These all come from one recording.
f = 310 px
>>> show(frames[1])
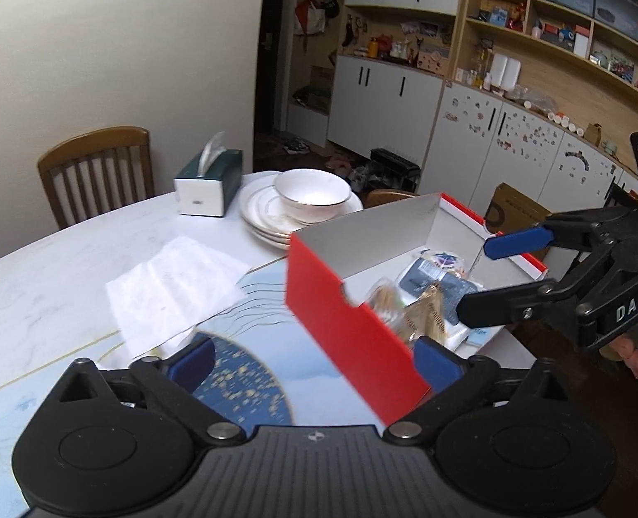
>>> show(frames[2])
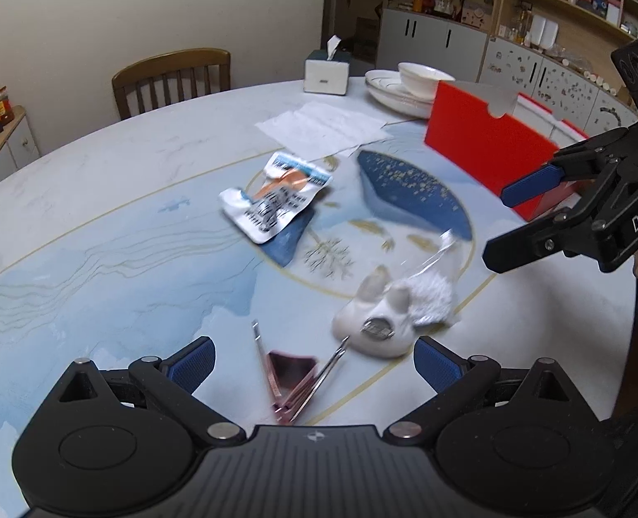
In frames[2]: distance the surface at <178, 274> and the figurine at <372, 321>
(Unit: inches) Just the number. 6.4
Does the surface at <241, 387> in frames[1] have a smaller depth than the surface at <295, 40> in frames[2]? Yes.
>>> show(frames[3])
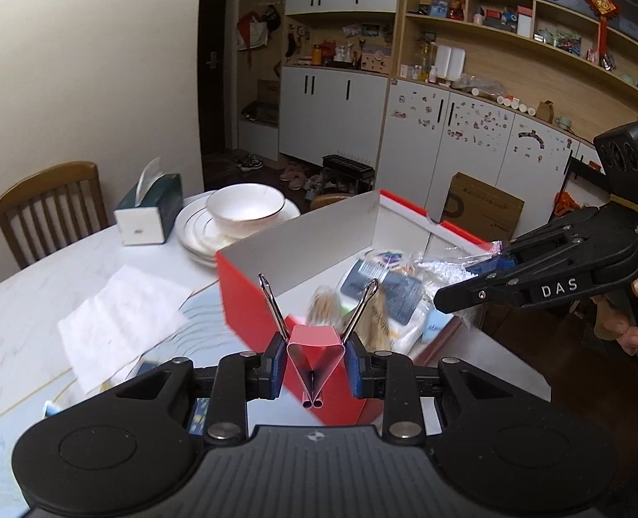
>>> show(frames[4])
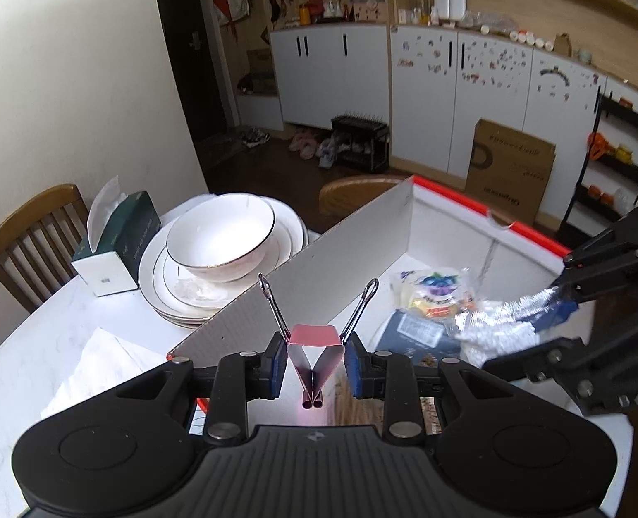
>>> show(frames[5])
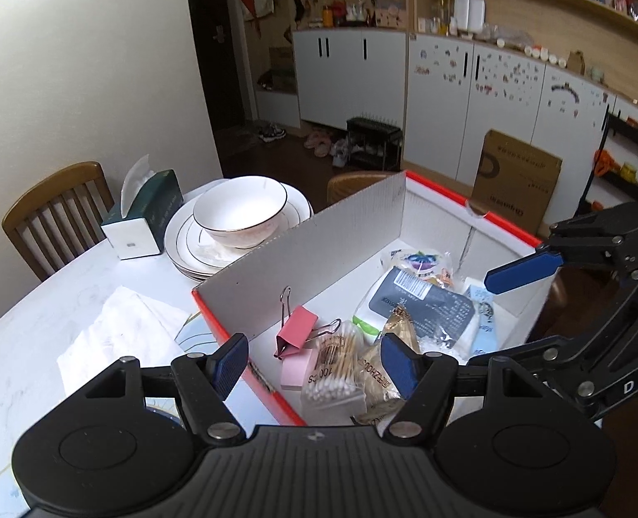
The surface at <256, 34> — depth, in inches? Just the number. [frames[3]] 92.2
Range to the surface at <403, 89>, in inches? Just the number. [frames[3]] 67.3
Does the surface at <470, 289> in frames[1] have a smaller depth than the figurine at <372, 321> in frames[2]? No.
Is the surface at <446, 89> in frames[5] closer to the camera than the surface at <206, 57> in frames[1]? No.
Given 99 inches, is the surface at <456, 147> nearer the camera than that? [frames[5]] Yes.
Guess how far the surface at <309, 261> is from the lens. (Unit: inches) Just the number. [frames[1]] 12.2
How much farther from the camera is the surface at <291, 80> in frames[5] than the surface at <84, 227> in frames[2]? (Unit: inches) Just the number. 80.8
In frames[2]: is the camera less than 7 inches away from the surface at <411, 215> No.
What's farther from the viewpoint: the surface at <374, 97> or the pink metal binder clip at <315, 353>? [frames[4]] surface at <374, 97>
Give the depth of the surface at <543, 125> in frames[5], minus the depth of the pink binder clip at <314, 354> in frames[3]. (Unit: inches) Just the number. 42.2
